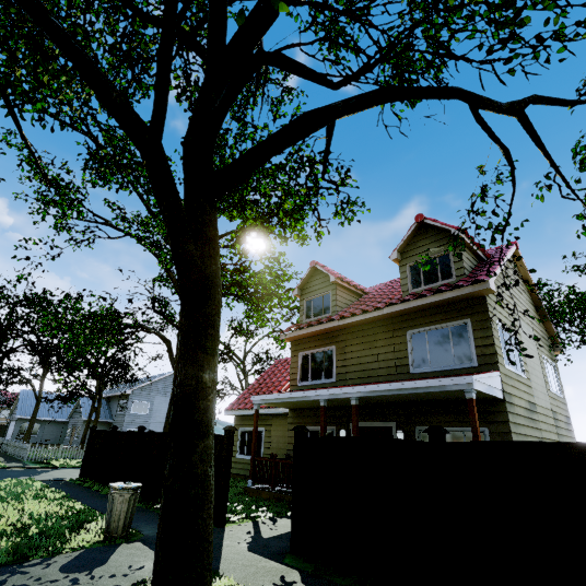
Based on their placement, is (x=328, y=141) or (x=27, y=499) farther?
(x=27, y=499)

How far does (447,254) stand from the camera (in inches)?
458

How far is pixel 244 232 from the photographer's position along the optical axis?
10.6m

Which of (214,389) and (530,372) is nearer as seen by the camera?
(214,389)

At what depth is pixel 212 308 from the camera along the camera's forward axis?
15.1ft

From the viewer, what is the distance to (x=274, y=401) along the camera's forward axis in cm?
1232

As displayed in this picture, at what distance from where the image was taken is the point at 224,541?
22.9ft

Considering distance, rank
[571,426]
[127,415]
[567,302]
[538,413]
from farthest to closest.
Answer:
[127,415] > [567,302] > [571,426] > [538,413]

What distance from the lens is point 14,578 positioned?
4.87m

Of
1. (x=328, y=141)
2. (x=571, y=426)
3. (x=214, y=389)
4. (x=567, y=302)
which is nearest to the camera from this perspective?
(x=214, y=389)

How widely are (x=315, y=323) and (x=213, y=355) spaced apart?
33.1 ft

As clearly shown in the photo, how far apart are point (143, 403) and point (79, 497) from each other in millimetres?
30824

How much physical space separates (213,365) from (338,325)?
30.7 feet

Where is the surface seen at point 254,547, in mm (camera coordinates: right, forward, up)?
(-772, 6724, -4999)

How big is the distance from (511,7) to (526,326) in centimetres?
1056

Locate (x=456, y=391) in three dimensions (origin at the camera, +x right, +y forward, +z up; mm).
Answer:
(3910, 8486, -2396)

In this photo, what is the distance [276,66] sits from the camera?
479 centimetres

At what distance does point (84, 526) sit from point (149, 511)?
2312 mm

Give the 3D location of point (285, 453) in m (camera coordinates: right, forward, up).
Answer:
(-0.33, 14.97, -6.96)

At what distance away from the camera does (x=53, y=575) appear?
4995 mm

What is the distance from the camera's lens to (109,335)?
17.1 metres

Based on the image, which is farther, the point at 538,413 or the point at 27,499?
the point at 538,413

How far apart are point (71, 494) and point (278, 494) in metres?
7.14
